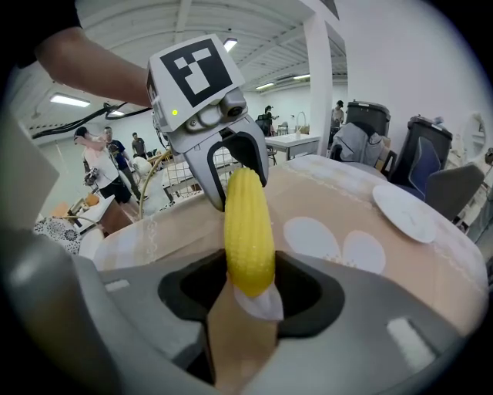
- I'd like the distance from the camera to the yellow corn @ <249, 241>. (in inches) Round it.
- That's 4 inches.
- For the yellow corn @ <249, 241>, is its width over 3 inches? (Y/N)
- N
